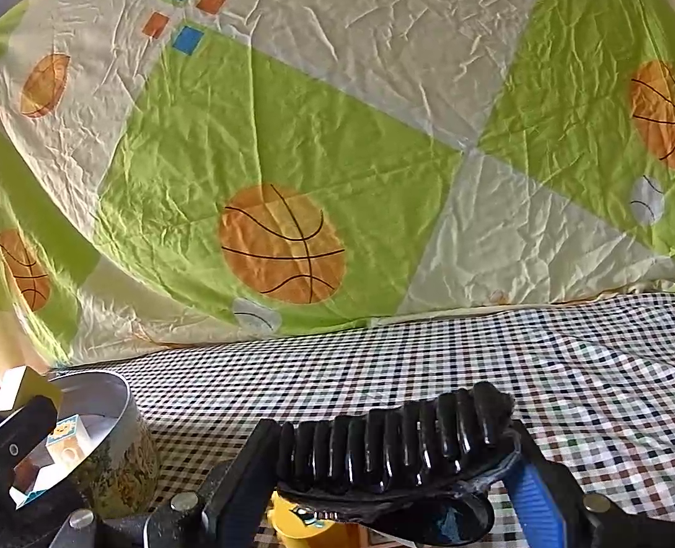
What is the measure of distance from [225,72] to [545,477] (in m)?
0.504

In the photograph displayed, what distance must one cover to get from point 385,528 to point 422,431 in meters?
0.039

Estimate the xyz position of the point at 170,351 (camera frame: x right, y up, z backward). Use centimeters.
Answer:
(-26.6, -11.3, -55.0)

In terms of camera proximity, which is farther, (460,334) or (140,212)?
(140,212)

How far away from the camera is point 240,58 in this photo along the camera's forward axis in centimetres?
41.5

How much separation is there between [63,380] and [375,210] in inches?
16.47

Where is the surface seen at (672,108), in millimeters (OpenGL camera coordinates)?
(434, 252, -328)

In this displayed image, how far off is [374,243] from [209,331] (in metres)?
0.276

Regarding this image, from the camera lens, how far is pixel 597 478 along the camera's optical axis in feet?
0.547

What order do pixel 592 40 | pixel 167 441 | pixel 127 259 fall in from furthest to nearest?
pixel 127 259 > pixel 592 40 > pixel 167 441

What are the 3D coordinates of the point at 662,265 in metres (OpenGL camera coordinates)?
(0.435, 0.029, -0.379)

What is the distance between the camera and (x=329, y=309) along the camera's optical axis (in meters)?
0.487

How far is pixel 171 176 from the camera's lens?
45.8cm

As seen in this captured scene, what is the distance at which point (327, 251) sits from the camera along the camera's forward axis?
459 mm

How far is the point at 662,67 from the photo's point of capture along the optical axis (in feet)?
1.056

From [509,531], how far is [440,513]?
4.35 inches

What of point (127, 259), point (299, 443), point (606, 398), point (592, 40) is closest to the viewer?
point (299, 443)

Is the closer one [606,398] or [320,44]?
[606,398]

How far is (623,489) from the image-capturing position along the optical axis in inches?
5.89

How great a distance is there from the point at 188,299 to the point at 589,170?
562 millimetres

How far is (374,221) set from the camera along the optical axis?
1.453ft

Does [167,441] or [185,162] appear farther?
[185,162]

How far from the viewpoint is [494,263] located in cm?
43.7
